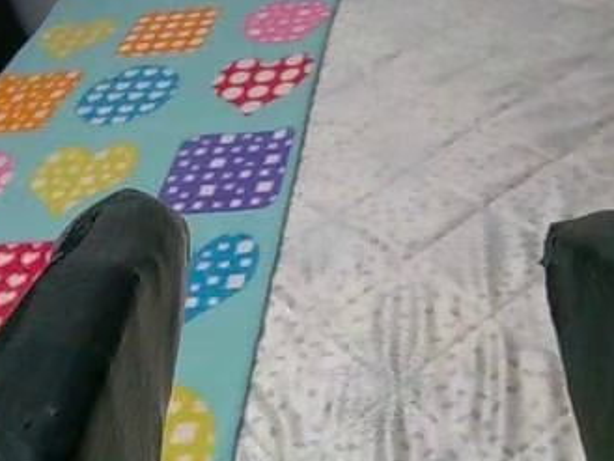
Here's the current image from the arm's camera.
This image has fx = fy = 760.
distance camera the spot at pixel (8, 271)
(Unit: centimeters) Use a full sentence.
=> The estimated depth of the spot at pixel (8, 271) from the camera is 71.4 centimeters.
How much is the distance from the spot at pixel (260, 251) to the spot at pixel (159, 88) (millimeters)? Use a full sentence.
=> Taking depth into account, the spot at pixel (260, 251) and the spot at pixel (159, 88) are 345 millimeters apart.
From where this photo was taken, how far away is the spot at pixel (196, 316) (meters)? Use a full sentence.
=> The depth of the spot at pixel (196, 316) is 0.624 meters.
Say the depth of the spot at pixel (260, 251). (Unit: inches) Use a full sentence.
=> The spot at pixel (260, 251) appears at a camera distance of 26.4 inches.
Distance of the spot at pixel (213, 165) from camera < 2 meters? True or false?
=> true
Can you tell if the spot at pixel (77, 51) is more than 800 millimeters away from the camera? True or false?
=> true
